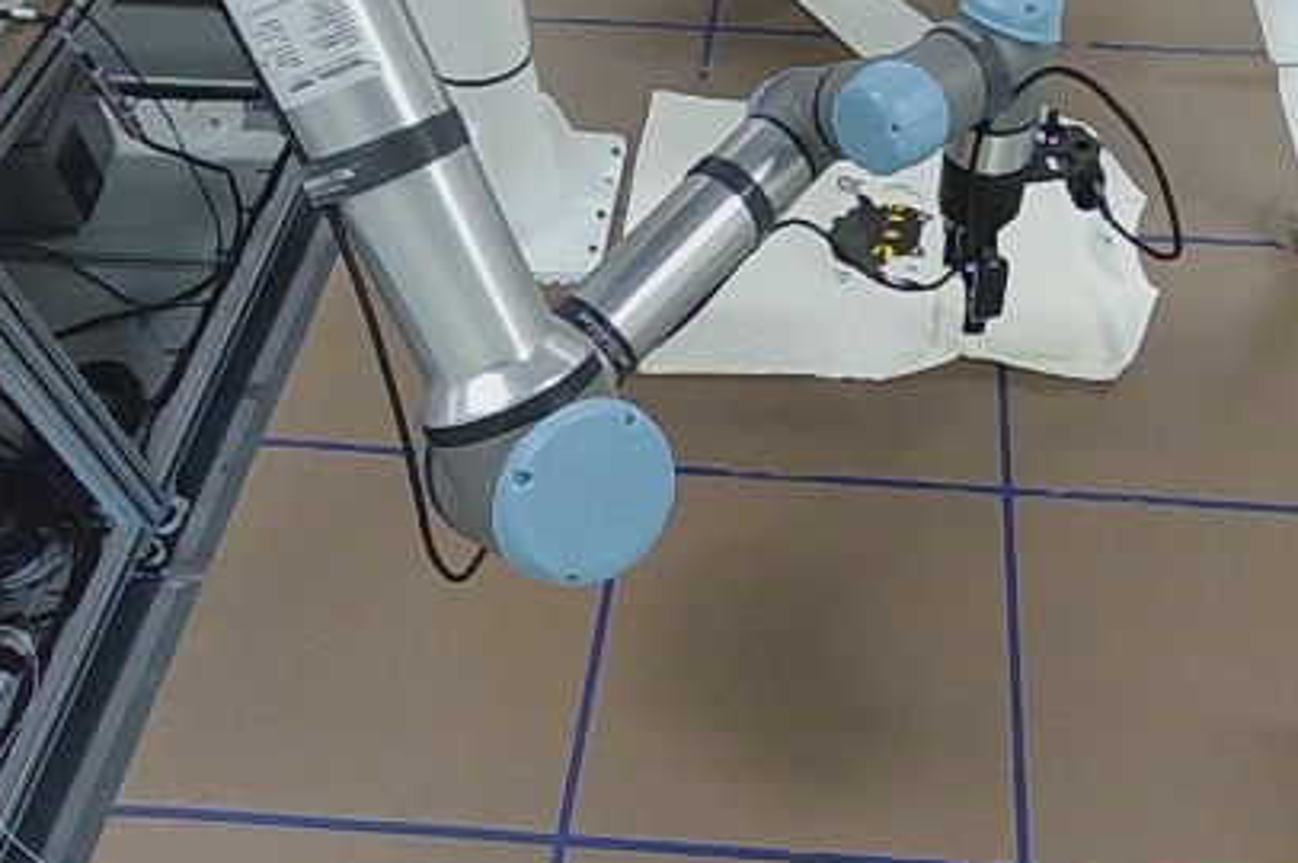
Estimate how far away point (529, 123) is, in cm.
134.5
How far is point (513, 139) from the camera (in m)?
1.346
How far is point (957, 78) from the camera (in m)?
0.848
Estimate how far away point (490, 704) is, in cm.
109.3
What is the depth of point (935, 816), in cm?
103.4
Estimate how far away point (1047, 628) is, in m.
1.144
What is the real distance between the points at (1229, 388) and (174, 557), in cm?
183.6
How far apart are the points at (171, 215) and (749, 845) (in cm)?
220.5
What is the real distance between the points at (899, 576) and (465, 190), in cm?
64.9
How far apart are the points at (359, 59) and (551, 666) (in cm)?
64.0
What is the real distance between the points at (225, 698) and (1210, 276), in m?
1.174
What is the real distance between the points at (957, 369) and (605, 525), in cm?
71.1
